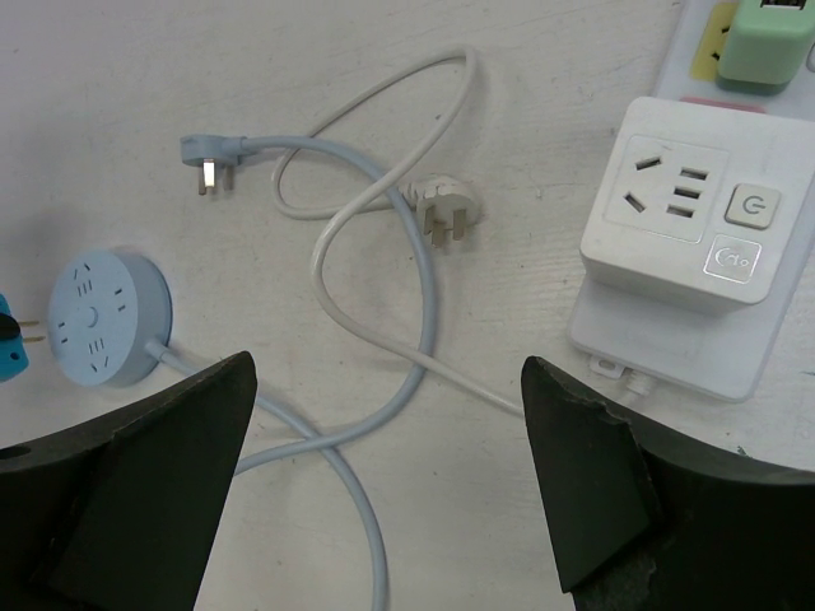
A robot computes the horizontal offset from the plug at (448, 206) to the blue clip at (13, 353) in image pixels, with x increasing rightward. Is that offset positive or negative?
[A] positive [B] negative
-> B
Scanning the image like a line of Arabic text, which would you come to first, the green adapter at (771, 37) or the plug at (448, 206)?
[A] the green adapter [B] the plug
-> A
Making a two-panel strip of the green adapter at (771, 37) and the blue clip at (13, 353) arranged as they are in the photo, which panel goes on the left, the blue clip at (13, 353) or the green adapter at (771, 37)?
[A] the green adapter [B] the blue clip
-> B
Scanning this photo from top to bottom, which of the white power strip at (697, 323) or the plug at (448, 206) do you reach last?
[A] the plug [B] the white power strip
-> B
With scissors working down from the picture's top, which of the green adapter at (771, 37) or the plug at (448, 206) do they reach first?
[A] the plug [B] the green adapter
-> B
